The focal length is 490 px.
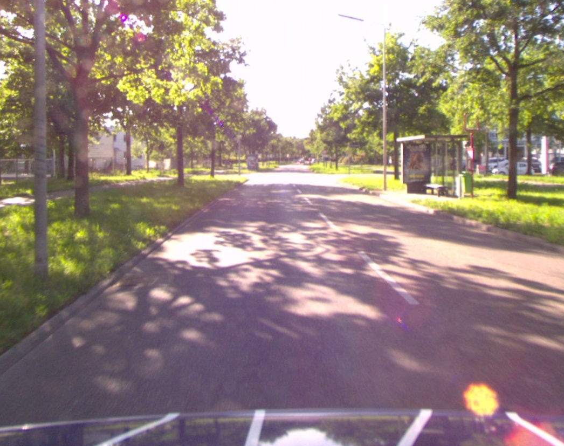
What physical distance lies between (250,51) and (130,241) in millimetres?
16628

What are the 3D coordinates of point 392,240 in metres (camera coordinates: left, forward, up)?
(-2.23, 10.19, -0.33)

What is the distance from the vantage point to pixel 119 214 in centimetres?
1405

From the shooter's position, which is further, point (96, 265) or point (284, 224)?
point (284, 224)

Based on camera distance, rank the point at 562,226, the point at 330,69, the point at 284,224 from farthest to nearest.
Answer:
the point at 330,69, the point at 284,224, the point at 562,226

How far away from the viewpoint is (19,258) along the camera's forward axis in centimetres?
786

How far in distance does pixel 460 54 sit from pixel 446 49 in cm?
78

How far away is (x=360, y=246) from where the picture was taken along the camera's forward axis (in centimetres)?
951

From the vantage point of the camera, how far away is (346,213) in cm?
1496

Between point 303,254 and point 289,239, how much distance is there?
60.1 inches

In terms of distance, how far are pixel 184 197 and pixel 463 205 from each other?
10737 mm

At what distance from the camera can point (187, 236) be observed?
36.6 feet

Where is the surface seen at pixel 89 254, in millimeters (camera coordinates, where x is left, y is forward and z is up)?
(3191, 8105, -506)

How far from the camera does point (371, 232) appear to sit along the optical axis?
11.3 metres

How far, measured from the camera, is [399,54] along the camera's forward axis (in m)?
29.5

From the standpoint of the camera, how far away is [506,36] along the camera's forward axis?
52.6 feet

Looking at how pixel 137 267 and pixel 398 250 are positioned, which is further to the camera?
pixel 398 250

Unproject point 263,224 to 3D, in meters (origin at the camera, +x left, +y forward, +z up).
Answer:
(0.50, 12.80, 0.01)

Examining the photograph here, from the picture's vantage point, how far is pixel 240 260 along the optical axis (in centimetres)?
848

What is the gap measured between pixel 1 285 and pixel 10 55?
42.4 feet

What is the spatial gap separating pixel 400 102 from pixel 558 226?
1947 cm

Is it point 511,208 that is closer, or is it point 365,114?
point 511,208

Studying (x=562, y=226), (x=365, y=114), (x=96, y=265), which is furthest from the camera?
(x=365, y=114)
